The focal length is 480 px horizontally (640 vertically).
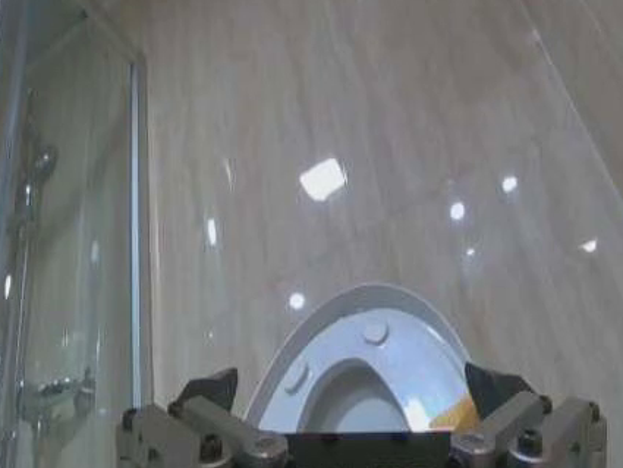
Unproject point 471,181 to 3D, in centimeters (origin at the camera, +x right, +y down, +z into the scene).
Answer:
(32.6, -8.0, 95.7)

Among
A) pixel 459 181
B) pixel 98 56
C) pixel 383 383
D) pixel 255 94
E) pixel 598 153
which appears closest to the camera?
pixel 383 383

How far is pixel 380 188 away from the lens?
3.480 ft

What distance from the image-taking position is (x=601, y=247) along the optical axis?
78.4 cm

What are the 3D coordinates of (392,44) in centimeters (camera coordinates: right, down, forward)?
(20.3, -35.2, 118.2)

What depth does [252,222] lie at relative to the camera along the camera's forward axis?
1.212 m

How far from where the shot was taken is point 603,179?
0.823 meters

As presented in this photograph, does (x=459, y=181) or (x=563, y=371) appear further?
(x=459, y=181)

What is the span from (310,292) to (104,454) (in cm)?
52.8

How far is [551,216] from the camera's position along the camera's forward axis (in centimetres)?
84.8

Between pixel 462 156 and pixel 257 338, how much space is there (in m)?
0.536

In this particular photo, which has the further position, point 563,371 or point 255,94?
point 255,94

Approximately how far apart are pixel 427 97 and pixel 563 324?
0.490 m

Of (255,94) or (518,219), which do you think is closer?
(518,219)

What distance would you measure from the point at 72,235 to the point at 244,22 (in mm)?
684

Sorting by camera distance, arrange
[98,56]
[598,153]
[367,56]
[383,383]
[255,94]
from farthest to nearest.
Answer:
[98,56] > [255,94] > [367,56] > [598,153] > [383,383]

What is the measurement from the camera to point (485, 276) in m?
0.869

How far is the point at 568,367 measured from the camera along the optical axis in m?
0.746

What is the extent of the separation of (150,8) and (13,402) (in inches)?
48.77

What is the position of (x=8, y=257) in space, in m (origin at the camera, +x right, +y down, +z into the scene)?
(-0.614, 0.036, 1.002)

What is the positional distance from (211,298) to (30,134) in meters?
0.518

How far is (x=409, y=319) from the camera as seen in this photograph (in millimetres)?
637

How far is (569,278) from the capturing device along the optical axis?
79.3cm
